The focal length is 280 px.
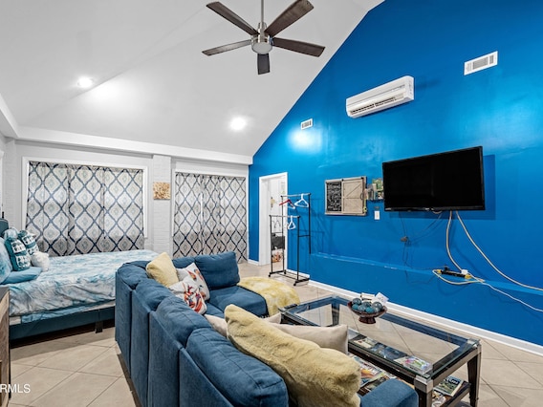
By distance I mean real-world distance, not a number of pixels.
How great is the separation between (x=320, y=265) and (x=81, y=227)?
4132 millimetres

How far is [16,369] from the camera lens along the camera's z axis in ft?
7.32

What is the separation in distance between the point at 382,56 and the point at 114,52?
11.9 ft

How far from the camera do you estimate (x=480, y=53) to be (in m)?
3.31

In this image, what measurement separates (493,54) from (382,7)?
5.93ft

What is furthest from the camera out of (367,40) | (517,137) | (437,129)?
(367,40)

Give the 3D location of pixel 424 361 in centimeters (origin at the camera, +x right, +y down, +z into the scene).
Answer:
(94, 98, 179)

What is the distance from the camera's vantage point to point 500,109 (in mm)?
3168

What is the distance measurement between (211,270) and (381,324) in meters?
1.72

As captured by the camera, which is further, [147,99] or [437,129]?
[147,99]

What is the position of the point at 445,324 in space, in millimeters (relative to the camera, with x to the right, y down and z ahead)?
(1970, 1372, 3295)

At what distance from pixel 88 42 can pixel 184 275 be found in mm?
2583

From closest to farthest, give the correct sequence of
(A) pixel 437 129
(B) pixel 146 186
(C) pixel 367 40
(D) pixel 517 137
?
(D) pixel 517 137, (A) pixel 437 129, (C) pixel 367 40, (B) pixel 146 186

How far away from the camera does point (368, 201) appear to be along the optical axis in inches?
171

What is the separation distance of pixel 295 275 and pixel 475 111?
372 cm

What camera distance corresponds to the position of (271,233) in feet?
20.5

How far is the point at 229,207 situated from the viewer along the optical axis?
259 inches

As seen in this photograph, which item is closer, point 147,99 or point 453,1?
point 453,1

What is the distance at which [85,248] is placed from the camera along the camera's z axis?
476 cm

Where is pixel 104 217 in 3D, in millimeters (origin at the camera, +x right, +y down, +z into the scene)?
(-2995, 248, 4956)

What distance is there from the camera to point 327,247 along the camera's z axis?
496cm

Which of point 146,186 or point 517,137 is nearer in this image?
point 517,137

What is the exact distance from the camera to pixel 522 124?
3028 millimetres
